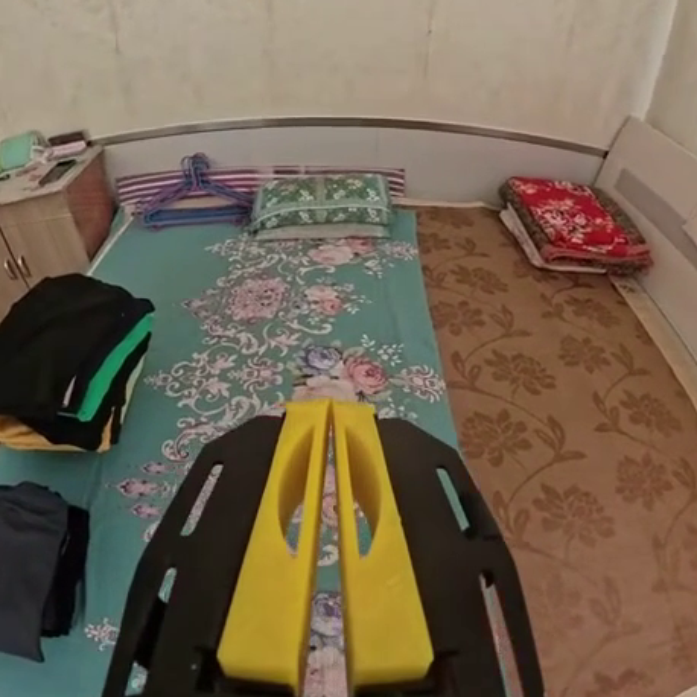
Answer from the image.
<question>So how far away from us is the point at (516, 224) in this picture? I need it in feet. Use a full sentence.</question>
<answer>From the look of it, the point at (516, 224) is 7.2 feet from the camera.</answer>
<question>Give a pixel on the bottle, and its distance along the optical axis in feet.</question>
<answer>This photo doesn't show any bottle.</answer>
